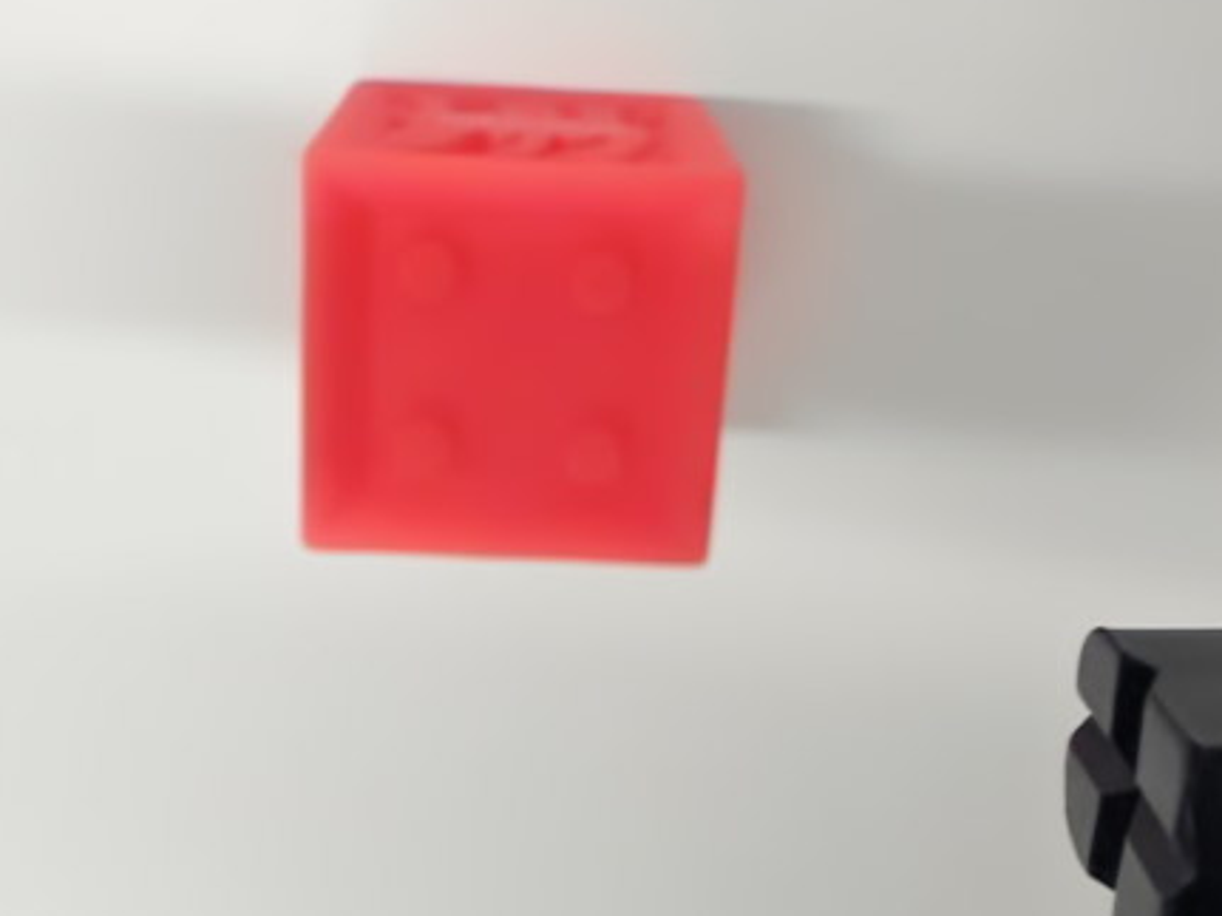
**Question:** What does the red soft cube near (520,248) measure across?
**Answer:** 5.3cm

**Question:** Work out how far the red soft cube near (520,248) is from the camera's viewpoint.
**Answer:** 17.6cm

